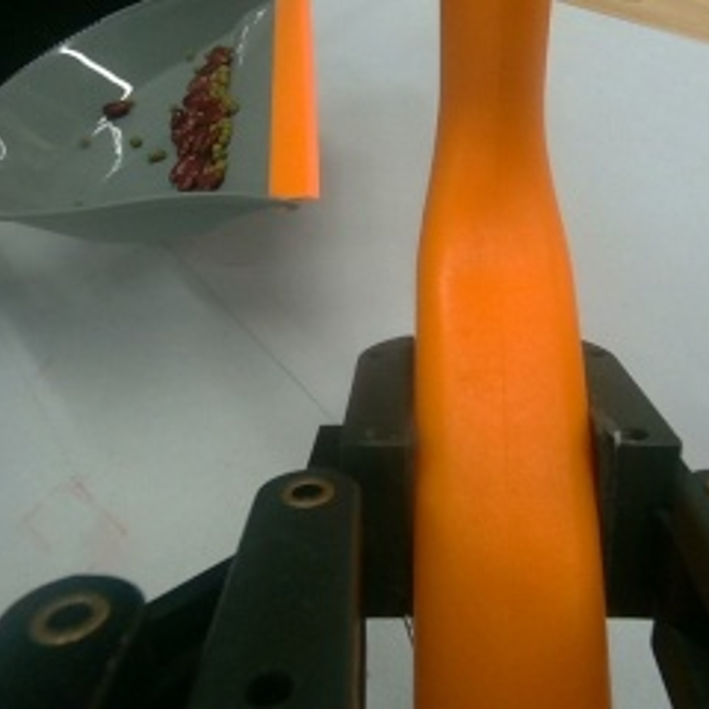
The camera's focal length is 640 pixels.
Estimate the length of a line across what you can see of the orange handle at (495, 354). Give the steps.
Actual size ~ 2.2 cm
Edges: (418, 357), (581, 352)
Size in the image = sqrt((581 - 418)**2 + (357 - 352)**2) = 163 px
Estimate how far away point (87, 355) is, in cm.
30.1
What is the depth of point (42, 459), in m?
0.268
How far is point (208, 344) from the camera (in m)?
0.292
